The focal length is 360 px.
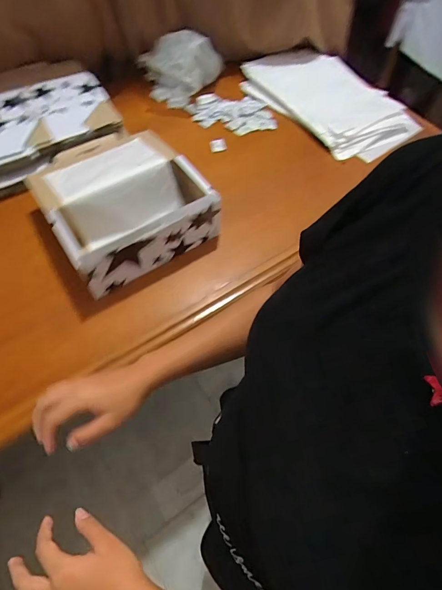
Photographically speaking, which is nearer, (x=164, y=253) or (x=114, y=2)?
(x=164, y=253)

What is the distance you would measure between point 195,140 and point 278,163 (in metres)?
0.214

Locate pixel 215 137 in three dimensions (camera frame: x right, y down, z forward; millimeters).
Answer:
(-13, -403, 921)

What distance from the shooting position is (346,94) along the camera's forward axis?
3.324 ft

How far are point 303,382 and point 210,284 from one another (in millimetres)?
291

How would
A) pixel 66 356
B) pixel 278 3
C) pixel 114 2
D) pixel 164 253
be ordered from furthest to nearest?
pixel 278 3, pixel 114 2, pixel 164 253, pixel 66 356

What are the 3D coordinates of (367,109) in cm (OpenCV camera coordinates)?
(39.5, -49.8, 97.0)

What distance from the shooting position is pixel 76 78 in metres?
0.883

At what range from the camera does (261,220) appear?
79.9 cm

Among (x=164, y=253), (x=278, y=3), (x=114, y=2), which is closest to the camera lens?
(x=164, y=253)

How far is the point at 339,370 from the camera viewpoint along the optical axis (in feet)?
1.591

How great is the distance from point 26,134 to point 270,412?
2.603ft

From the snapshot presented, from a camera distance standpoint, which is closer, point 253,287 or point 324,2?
point 253,287

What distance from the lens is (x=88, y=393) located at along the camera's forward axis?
0.406 metres

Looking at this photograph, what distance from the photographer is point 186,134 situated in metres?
0.912

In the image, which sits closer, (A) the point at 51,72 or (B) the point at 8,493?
(A) the point at 51,72

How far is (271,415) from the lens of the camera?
47.4cm

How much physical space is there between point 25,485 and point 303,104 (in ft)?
4.695

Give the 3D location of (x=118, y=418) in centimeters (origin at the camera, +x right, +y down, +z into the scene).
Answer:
(-11.5, 13.8, 40.3)

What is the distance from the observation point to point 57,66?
100.4 cm

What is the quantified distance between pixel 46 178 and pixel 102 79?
0.629 metres

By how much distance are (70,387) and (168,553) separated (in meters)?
1.023

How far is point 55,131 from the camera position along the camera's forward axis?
829 mm
